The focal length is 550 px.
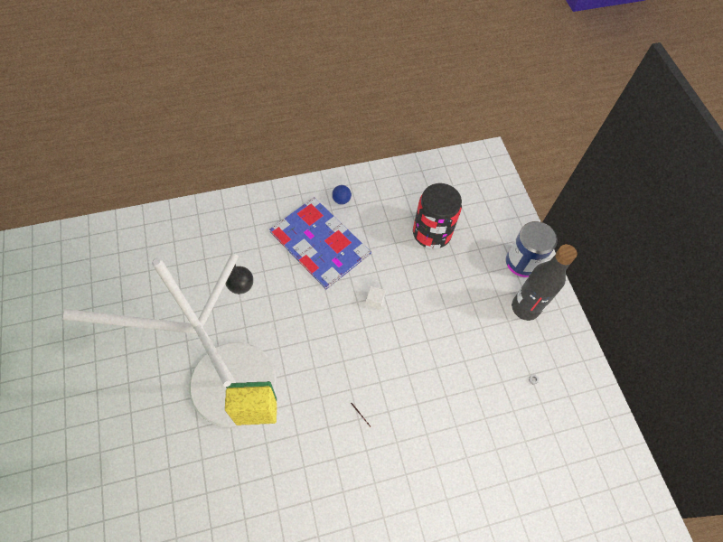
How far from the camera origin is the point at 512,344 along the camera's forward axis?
1090 millimetres

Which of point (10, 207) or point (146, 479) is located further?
point (10, 207)

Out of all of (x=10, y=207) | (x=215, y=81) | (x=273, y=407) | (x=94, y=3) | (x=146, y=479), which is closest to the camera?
(x=273, y=407)

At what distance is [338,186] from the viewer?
1.199m

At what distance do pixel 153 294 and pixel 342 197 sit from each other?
0.437 metres

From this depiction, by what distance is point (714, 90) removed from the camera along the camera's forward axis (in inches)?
91.66

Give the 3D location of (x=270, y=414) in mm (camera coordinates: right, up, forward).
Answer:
(-117, -184, 711)

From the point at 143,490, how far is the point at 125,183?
53.49 inches

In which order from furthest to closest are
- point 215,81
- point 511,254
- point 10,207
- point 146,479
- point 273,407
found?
point 215,81
point 10,207
point 511,254
point 146,479
point 273,407

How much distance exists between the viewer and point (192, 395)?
39.72 inches

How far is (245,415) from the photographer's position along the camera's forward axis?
0.707 m

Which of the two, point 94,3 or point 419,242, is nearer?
point 419,242

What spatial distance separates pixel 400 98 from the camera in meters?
2.245

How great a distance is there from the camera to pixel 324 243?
1.167m

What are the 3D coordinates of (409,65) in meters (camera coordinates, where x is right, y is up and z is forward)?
(0.204, 0.867, 2.332)

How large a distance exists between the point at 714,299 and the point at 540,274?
1.554 ft

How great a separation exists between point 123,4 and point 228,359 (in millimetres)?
2093

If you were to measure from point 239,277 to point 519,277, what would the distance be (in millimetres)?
615

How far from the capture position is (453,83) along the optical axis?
7.525 feet

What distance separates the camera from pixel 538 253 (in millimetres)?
1063

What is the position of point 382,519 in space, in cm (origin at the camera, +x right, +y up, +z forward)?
(3.6, -42.3, 93.9)

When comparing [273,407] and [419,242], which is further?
[419,242]

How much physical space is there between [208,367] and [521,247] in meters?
0.642
